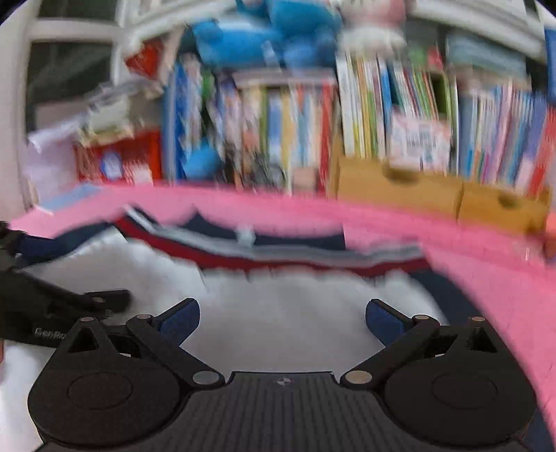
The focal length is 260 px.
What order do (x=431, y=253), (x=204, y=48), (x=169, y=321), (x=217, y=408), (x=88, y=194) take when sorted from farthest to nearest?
(x=88, y=194)
(x=204, y=48)
(x=431, y=253)
(x=169, y=321)
(x=217, y=408)

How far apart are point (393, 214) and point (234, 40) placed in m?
0.444

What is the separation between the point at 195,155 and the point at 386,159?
1.163ft

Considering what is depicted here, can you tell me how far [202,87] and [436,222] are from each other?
514 mm

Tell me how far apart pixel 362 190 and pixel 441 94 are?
0.264 m

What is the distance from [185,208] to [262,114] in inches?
9.17

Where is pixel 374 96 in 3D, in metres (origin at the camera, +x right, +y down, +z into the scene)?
(0.173, -0.274, 0.421)

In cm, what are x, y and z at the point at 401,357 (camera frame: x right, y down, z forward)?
(3.3, 3.3, 6.2)

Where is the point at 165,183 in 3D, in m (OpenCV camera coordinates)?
(-0.258, -0.122, 0.516)

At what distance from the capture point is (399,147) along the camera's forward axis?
392 millimetres

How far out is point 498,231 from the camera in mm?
373

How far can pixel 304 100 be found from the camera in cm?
43.4

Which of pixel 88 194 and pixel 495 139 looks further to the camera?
pixel 88 194

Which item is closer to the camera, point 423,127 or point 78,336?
point 78,336

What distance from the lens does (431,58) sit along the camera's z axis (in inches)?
15.34

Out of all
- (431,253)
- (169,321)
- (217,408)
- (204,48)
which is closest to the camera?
(217,408)

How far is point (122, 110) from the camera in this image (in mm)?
410

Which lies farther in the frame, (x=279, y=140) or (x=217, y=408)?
(x=279, y=140)

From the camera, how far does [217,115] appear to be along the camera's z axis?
1.535ft

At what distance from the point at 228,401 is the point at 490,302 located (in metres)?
0.295

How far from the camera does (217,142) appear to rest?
0.488 metres

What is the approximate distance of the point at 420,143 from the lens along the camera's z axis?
14.89 inches

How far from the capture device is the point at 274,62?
419mm
